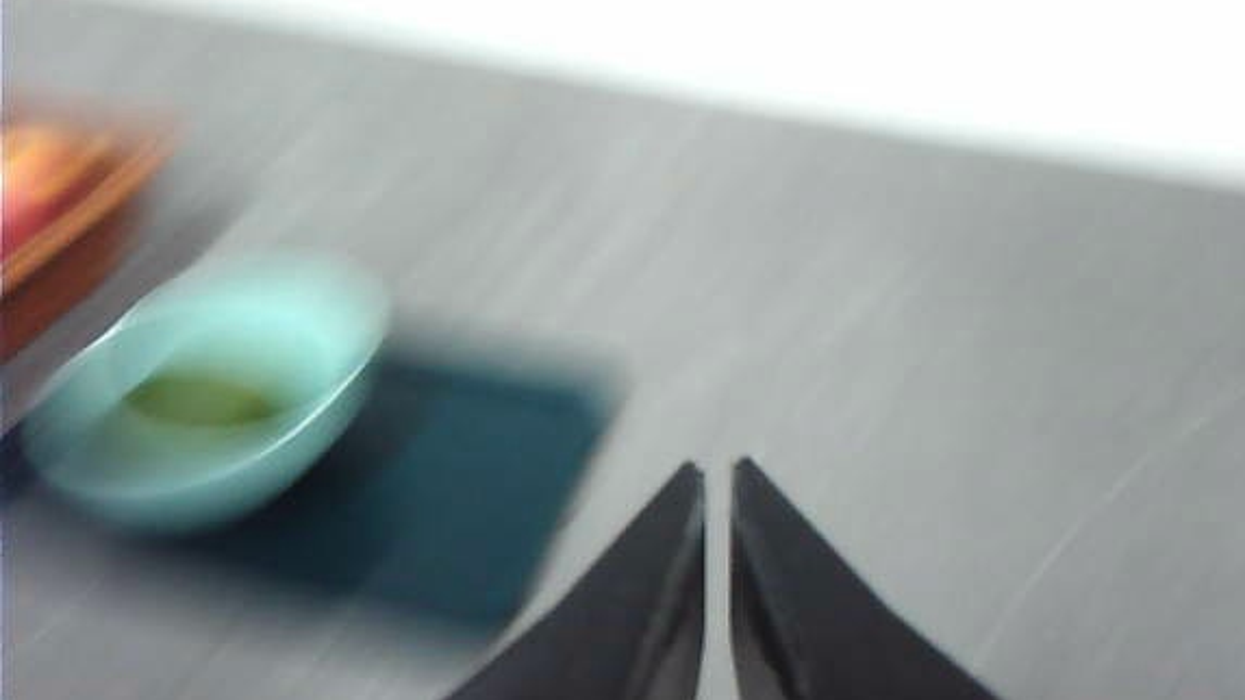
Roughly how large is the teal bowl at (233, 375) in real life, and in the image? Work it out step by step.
Actual size ≈ 19.2 cm
Edge pixels: (82, 507), (357, 270)
Size in the image = sqrt((357 - 82)^2 + (507 - 270)^2) = 363 px
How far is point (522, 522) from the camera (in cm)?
44.4
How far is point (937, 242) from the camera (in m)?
0.66
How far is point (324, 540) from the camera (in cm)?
43.3
